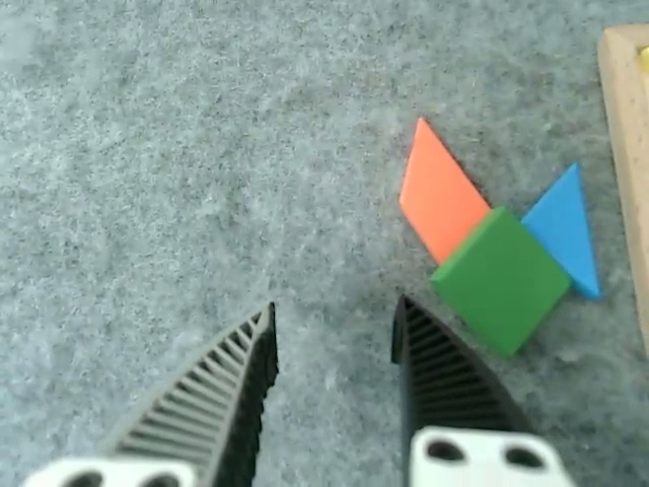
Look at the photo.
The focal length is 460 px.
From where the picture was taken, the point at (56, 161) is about 16.5 cm away.
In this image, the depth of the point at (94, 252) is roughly 15.9 cm.
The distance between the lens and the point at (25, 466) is 15.1 cm.
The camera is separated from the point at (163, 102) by 16.4 cm.
